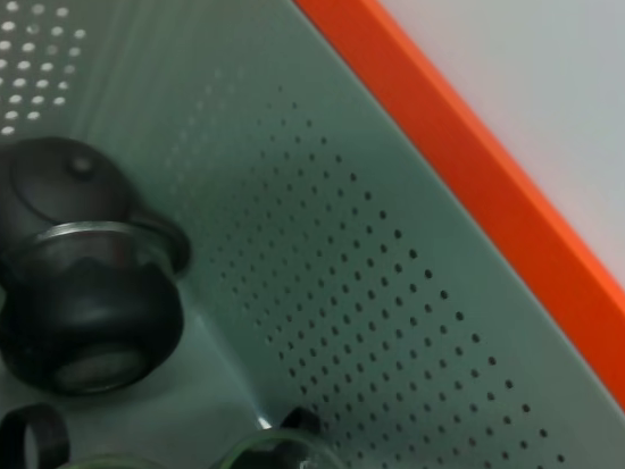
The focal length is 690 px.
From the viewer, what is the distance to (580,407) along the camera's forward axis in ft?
0.764

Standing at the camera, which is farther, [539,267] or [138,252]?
[138,252]

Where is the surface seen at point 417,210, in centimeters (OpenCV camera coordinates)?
(4.0, -0.9, 25.9)

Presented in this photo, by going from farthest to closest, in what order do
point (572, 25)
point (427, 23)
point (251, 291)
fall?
1. point (251, 291)
2. point (427, 23)
3. point (572, 25)

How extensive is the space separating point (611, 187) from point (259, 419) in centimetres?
20.2

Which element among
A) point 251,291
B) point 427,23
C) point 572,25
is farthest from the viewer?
point 251,291

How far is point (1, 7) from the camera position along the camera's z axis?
28.0 cm

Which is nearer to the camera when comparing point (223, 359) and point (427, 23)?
point (427, 23)

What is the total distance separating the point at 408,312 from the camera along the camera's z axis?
0.274 meters

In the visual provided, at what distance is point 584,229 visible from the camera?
238 mm

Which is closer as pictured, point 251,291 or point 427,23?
point 427,23

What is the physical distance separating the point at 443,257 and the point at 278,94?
0.322 feet

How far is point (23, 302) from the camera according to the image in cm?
26.8

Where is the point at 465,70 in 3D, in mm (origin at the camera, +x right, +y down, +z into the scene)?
(57, -61, 257)

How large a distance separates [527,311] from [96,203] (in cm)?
18.6

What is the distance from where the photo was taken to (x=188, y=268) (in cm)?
36.4

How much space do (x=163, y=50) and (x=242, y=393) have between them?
170 mm

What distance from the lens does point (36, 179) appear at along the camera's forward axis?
0.306 meters

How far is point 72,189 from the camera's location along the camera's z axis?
306 millimetres

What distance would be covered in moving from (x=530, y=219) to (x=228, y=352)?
18.3cm

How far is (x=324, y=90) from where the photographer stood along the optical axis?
0.274 meters

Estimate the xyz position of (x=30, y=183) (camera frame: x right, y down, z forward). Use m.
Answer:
(-0.122, -0.022, 0.305)

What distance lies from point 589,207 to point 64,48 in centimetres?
23.0
